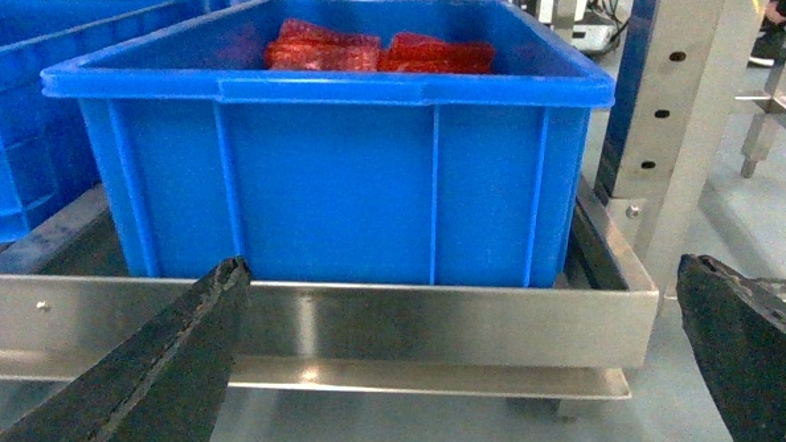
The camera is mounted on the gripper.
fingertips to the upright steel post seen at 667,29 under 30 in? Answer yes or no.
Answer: Yes.
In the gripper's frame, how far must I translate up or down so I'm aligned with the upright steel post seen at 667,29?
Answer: 1.8 in down.
